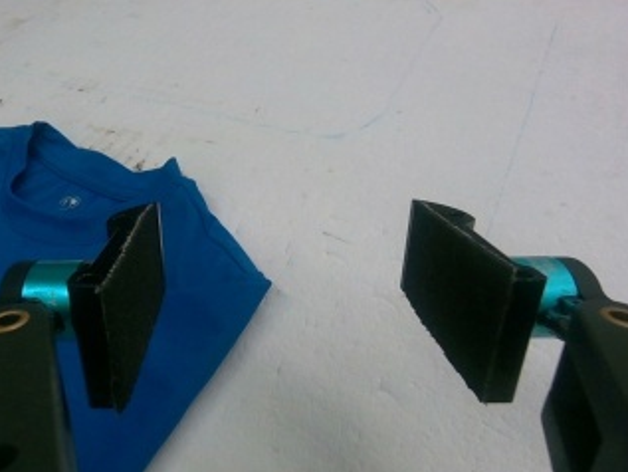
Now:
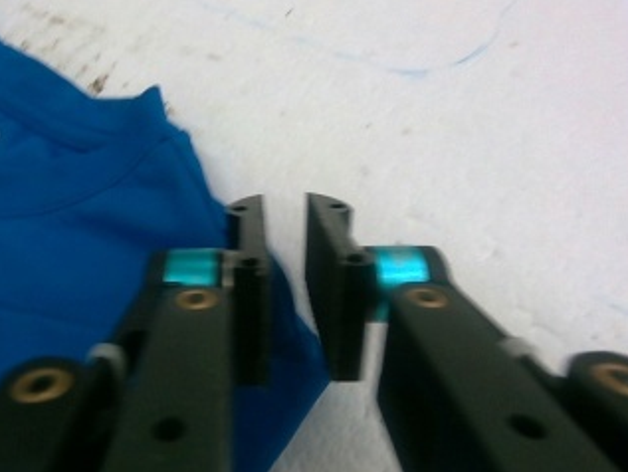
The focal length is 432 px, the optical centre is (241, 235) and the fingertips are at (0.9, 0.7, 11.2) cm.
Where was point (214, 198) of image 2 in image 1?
[213, 220]
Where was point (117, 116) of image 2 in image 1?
[150, 179]
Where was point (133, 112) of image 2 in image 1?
[160, 175]
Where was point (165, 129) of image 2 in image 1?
[179, 180]
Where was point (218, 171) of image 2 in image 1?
[216, 205]
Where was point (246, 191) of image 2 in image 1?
[232, 215]
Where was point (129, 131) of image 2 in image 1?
[156, 186]
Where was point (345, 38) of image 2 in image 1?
[292, 121]
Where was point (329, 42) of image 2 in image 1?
[283, 125]
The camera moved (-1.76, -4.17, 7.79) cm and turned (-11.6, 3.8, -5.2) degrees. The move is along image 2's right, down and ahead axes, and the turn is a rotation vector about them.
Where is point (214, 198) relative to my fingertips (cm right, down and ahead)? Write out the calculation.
In image 1: (213, 220)
Lens distortion: small
Corrected for the turn = (213, 220) rotated by (11.6, -3.8, 5.2) degrees = (188, 126)
Shift in y = 126 - 198 = -72 px
Pixels from centre = 126 - 235 = -109 px
Depth = (focal length × move down - pixels from centre × move ahead) / shift = (432 × (-4.17) - (-109) × 7.79) / (-72) = (-1801.44 - (-849.11)) / (-72) = -952.33 / (-72) = 13.2 cm
Right of the camera = (x - centre x) × depth / focal length = (214 - 241) × 13.2 / 432 = -0.8 cm
Down from the camera = (y - centre y) × depth / focal length = (198 - 235) × 13.2 / 432 = -1.1 cm
From the fingertips = (right, down, depth) - fingertips = (-0.8, -1.1, 13.2) - (0.9, 0.7, 11.2) = (-1.7, -1.8, 2.0) cm
If I closed now, would that point be between the fingertips? no
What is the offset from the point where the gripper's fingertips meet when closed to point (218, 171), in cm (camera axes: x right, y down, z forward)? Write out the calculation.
In image 1: (216, 205)
Lens distortion: small
Corrected for the turn = (216, 205) rotated by (11.6, -3.8, 5.2) degrees = (193, 111)
Shift in y = 111 - 171 = -60 px
Pixels from centre = 111 - 235 = -124 px
Depth = (focal length × move down - pixels from centre × move ahead) / shift = (432 × (-4.17) - (-124) × 7.79) / (-60) = (-1801.44 - (-965.96)) / (-60) = -835.48 / (-60) = 13.9 cm
Right of the camera = (x - centre x) × depth / focal length = (218 - 241) × 13.9 / 432 = -0.7 cm
Down from the camera = (y - centre y) × depth / focal length = (171 - 235) × 13.9 / 432 = -2.1 cm
From the fingertips = (right, down, depth) - fingertips = (-0.7, -2.1, 13.9) - (0.9, 0.7, 11.2) = (-1.6, -2.8, 2.7) cm
If I closed now, would that point be between the fingertips? no
